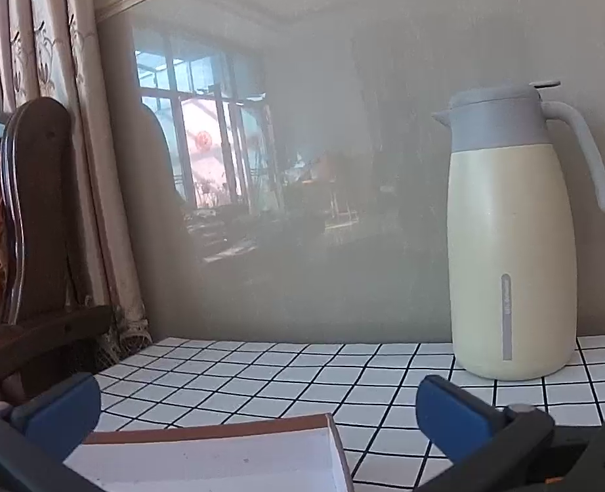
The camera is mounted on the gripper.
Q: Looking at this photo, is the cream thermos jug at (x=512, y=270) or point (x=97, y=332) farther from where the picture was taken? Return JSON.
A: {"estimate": "point (x=97, y=332)"}
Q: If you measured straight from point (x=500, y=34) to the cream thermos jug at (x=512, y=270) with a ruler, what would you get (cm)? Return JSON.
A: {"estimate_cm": 28.5}
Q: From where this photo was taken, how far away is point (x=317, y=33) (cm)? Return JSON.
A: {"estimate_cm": 58.4}
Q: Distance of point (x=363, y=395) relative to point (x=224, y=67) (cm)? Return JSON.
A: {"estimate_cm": 46.4}
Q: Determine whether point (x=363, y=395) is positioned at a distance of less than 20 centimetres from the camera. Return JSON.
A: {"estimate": false}
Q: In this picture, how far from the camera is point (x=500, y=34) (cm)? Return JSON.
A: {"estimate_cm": 49.7}
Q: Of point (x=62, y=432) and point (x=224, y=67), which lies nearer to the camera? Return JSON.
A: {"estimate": "point (x=62, y=432)"}
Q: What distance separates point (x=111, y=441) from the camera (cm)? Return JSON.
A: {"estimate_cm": 32.0}
